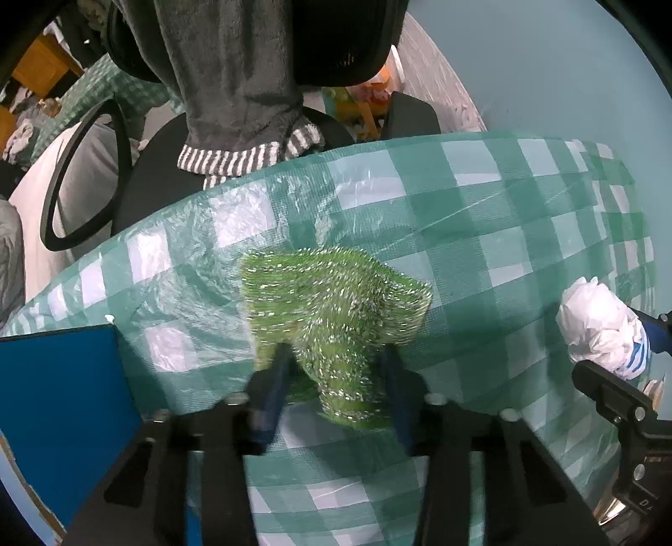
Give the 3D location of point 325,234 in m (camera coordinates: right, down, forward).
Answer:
(-0.005, -0.025, 0.128)

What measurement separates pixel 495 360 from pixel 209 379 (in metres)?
0.166

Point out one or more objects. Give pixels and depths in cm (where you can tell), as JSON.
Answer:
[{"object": "blue box", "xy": [62, 399]}, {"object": "grey striped towel", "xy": [235, 83], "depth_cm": 27.5}, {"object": "green glittery scrubber", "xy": [336, 302], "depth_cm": 11.1}, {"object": "green-and-white checked tablecloth", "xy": [504, 210], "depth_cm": 12.8}]

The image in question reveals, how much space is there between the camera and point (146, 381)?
127 mm

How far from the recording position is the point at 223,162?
0.340m

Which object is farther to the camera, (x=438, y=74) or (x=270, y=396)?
(x=438, y=74)

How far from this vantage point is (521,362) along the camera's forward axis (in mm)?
125

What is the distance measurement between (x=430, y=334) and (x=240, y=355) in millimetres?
101

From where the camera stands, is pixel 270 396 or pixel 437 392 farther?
pixel 437 392

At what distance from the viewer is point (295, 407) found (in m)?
0.126

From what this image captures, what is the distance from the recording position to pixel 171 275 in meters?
0.128

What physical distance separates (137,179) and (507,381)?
0.604 metres

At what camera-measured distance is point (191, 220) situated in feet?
0.424

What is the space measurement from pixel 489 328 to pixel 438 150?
107mm

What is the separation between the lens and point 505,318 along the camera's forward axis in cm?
12.6

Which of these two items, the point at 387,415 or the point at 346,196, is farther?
the point at 346,196

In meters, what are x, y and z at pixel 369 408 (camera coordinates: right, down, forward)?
(0.016, 0.058, 0.109)

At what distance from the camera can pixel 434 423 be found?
6.6cm
